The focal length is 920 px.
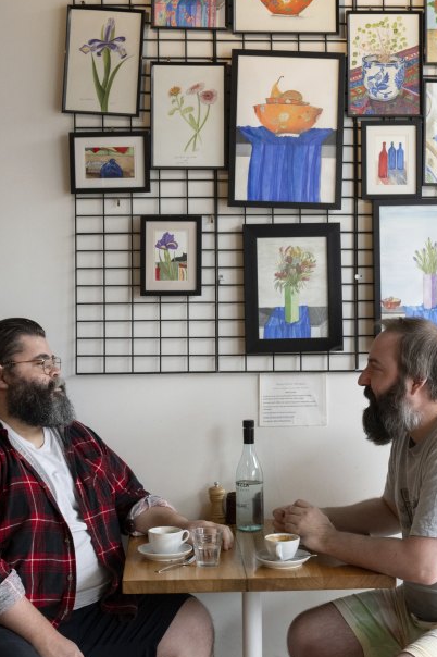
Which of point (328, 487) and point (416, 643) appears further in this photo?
point (328, 487)

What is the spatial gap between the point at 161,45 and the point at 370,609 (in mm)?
1745

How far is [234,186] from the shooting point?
2.77m

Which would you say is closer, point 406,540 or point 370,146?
point 406,540

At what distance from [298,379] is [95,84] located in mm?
1087

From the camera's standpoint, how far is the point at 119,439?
282 centimetres

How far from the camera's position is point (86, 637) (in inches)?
94.3

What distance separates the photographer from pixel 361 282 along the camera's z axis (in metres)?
2.84

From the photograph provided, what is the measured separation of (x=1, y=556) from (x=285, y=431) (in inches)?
37.5

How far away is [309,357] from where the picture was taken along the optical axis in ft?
9.31

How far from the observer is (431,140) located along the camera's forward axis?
2.83 metres

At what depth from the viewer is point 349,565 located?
89.4 inches

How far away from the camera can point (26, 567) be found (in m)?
2.28

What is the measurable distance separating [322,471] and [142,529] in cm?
61

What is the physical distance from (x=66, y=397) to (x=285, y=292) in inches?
29.9

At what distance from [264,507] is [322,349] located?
0.51m

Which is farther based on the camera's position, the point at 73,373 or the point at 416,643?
the point at 73,373

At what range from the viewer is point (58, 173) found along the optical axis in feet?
9.14

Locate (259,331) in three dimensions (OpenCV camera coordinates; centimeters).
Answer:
(12, 1, 280)

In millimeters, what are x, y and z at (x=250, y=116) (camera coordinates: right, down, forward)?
(97, -643, 2780)

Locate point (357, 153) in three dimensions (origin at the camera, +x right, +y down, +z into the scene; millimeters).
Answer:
(429, -540, 2832)
